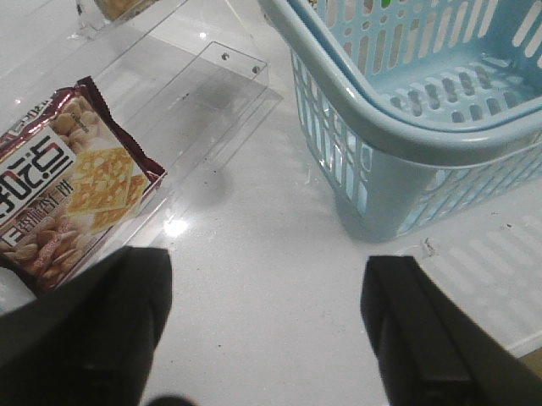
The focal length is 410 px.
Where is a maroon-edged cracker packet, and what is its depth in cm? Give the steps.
Location: (76, 173)
Edges: (10, 128), (103, 238)
Span in pixels = sqrt((103 - 10)^2 + (238 - 128)^2) = 144 px
Actual span ≈ 11.3 cm
Depth = focal length * actual span / span in pixels = 410 * 11.3 / 144 = 32.2 cm
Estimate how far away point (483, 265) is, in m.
0.356
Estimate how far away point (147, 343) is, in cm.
9.3
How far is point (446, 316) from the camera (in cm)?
8.5
